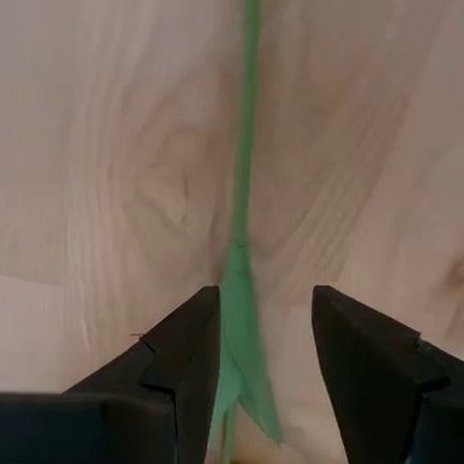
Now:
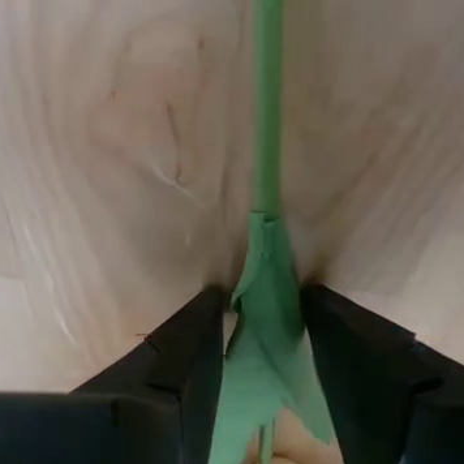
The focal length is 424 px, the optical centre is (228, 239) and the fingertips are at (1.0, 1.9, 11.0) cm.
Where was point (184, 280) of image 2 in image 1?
[180, 294]
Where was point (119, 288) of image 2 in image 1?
[131, 302]
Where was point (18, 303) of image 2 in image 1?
[56, 308]
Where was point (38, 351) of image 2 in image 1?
[58, 355]
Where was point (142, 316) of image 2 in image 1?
[145, 324]
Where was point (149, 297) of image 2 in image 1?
[152, 309]
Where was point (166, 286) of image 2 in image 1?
[166, 299]
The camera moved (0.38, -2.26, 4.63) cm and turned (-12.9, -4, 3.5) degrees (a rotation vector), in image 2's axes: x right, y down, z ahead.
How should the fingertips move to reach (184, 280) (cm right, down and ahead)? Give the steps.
Match in image 1: (180, 294)
Lens distortion: small
With the camera's turn undone = (180, 294) rotated by (12.9, 4, -3.5) degrees = (211, 200)
Shift in y = 200 − 280 = -80 px
Pixels from centre = 200 − 239 = -39 px
Depth = (focal length × move down − pixels from centre × move ahead) ÷ shift = (424 × (-2.26) − (-39) × 4.63) ÷ (-80) = (-958.24 − (-180.57)) ÷ (-80) = -777.67 ÷ (-80) = 9.7 cm
Right of the camera = (x − centre x) × depth ÷ focal length = (184 − 228) × 9.7 ÷ 424 = -1.0 cm
Down from the camera = (y − centre y) × depth ÷ focal length = (280 − 239) × 9.7 ÷ 424 = 0.9 cm
Offset = (right, down, depth) − fingertips = (-1.0, 0.9, 9.7) − (1.0, 1.9, 11.0) = (-2.0, -1.0, -1.3) cm
Between the fingers? maybe
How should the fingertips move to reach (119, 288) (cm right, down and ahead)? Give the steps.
Match in image 1: (131, 302)
Lens distortion: small
With the camera's turn undone = (131, 302) rotated by (12.9, 4, -3.5) degrees = (164, 211)
Shift in y = 211 − 288 = -77 px
Pixels from centre = 211 − 239 = -28 px
Depth = (focal length × move down − pixels from centre × move ahead) ÷ shift = (424 × (-2.26) − (-28) × 4.63) ÷ (-77) = (-958.24 − (-129.64)) ÷ (-77) = -828.6 ÷ (-77) = 10.8 cm
Right of the camera = (x − centre x) × depth ÷ focal length = (119 − 228) × 10.8 ÷ 424 = -2.8 cm
Down from the camera = (y − centre y) × depth ÷ focal length = (288 − 239) × 10.8 ÷ 424 = 1.2 cm
Offset = (right, down, depth) − fingertips = (-2.8, 1.2, 10.8) − (1.0, 1.9, 11.0) = (-3.8, -0.7, -0.2) cm
Between the fingers? maybe
